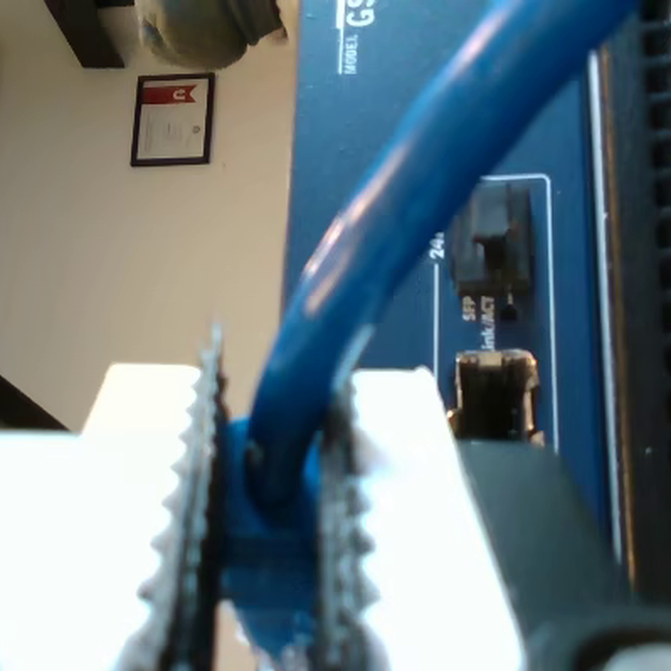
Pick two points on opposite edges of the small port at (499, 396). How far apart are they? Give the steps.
True size ≈ 1.2 cm
Endpoints: (456, 396), (535, 396)
Apparent size = 535 - 456 = 79 px
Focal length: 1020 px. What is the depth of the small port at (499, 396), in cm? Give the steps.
Depth = focal length · true size / apparent size = 1020 · 1.2 / 79 = 15.5 cm
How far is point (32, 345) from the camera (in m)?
4.304
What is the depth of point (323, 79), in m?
0.183
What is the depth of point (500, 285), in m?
0.163
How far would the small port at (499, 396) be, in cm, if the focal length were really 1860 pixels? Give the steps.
Depth = focal length · true size / apparent size = 1860 · 1.2 / 79 = 28.3 cm
